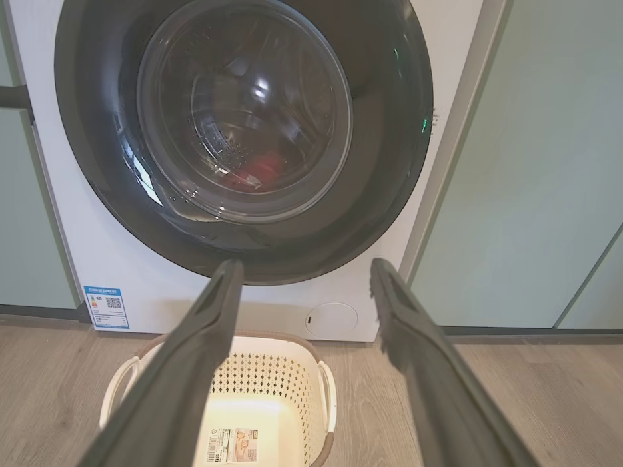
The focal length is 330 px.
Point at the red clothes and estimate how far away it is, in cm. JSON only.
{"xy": [254, 170], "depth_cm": 53.1}
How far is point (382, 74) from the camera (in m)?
0.424
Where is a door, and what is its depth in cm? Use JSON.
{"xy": [384, 132], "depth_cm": 46.1}
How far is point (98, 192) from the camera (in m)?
0.486
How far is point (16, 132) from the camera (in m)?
0.463
